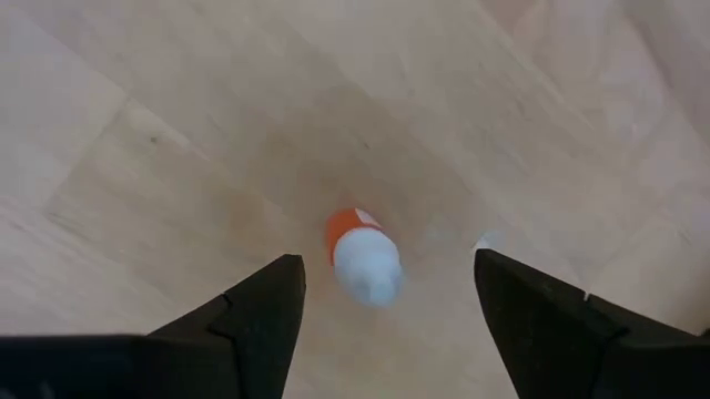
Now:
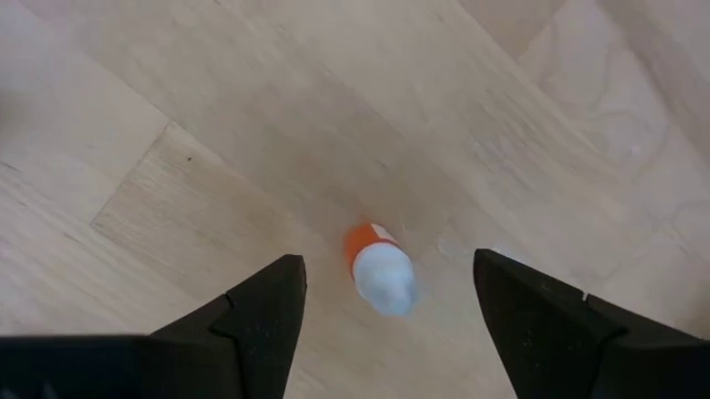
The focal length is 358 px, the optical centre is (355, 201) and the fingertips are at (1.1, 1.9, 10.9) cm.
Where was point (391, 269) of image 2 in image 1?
[375, 255]
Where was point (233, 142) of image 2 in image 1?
[201, 121]
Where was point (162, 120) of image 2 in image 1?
[121, 97]
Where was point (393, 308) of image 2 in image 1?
[377, 297]
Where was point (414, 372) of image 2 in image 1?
[400, 365]
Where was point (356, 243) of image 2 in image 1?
[337, 228]
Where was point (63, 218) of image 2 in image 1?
[12, 207]
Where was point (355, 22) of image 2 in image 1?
out of view
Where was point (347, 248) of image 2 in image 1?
[327, 234]
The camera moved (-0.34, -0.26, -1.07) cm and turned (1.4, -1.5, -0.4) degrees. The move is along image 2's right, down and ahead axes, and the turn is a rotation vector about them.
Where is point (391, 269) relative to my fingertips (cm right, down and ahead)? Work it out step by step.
Same point in image 1: (375, 255)
Lens distortion: small
Without the rotation = (375, 255) rotated by (-1.4, 1.5, 0.4) degrees = (384, 264)
Disparity in x = 384 − 391 = -7 px, too small to triangulate
Estimated depth ≈ 10.2 cm
Right of the camera = (x − centre x) × depth / focal length = (391 − 355) × 10.2 / 358 = 1.0 cm
Down from the camera = (y − centre y) × depth / focal length = (269 − 201) × 10.2 / 358 = 1.9 cm
Offset = (right, down, depth) − fingertips = (1.0, 1.9, 10.2) − (1.1, 1.9, 10.9) = (-0.1, 0.0, -0.7) cm
Would closing now pinch that exact spot? yes
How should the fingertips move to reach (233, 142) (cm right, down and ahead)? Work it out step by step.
Same point in image 1: (201, 121)
Lens distortion: small
Without the rotation = (201, 121) rotated by (-1.4, 1.5, 0.4) degrees = (213, 130)
Disparity in x = 213 − 233 = -20 px
Pixels from centre = 213 − 355 = -142 px
Depth = (focal length × move right − pixels from centre × move ahead) / disparity = (358 × (-0.34) − (-142) × (-1.07)) / (-20) = (-121.72 − 151.94) / (-20) = -273.66 / (-20) = 13.7 cm
Right of the camera = (x − centre x) × depth / focal length = (233 − 355) × 13.7 / 358 = -4.7 cm
Down from the camera = (y − centre y) × depth / focal length = (142 − 201) × 13.7 / 358 = -2.3 cm
Offset = (right, down, depth) − fingertips = (-4.7, -2.3, 13.7) − (1.1, 1.9, 10.9) = (-5.8, -4.2, 2.8) cm
Would closing now pinch that exact spot? no
